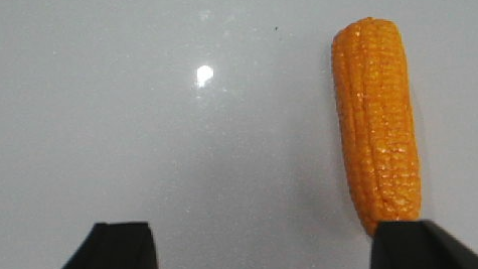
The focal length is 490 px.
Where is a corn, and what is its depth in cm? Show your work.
Position in the image: (369, 59)
Edge pixels: (341, 130), (413, 121)
Size in pixels = sqrt((413 - 341)^2 + (130 - 121)^2) = 73 px
True size: about 3.9 cm
Depth = focal length * true size / size in pixels = 490 * 3.9 / 73 = 26.2 cm
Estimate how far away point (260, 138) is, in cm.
31.9
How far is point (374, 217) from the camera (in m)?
0.259
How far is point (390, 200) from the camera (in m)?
0.256
